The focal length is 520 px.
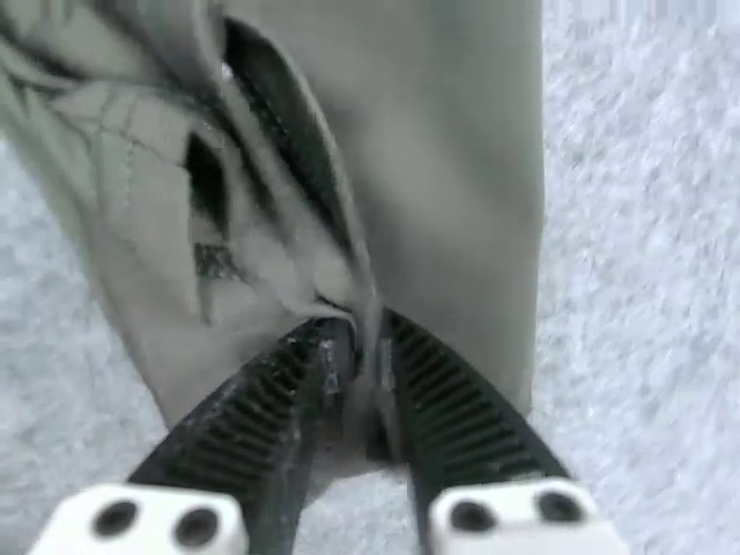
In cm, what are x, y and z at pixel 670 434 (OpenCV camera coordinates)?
(13.2, 7.1, 22.7)

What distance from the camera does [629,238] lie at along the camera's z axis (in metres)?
0.173

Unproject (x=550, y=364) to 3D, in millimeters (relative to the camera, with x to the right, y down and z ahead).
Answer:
(69, 35, 194)

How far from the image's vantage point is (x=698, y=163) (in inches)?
6.45

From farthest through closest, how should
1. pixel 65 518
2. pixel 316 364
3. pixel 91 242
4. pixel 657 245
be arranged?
pixel 657 245 → pixel 91 242 → pixel 316 364 → pixel 65 518

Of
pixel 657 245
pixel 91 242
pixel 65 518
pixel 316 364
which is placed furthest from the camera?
pixel 657 245

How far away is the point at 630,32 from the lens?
0.139 metres

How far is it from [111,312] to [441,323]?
9.7 cm

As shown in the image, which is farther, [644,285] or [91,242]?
[644,285]

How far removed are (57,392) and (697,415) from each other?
0.806ft

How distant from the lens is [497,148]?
146 millimetres

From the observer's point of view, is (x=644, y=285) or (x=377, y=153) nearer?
(x=377, y=153)

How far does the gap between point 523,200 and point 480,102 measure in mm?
33

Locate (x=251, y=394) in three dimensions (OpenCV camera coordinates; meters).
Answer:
(-0.022, 0.024, 0.103)

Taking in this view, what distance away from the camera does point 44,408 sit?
0.530 ft

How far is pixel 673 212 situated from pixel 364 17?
0.386 feet

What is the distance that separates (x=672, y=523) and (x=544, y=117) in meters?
0.234

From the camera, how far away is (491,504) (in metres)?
0.075

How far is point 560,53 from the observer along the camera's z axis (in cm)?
13.9

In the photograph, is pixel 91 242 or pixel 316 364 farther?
pixel 91 242

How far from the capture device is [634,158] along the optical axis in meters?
0.159

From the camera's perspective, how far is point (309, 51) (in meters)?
0.127

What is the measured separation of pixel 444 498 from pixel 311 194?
9.0 centimetres
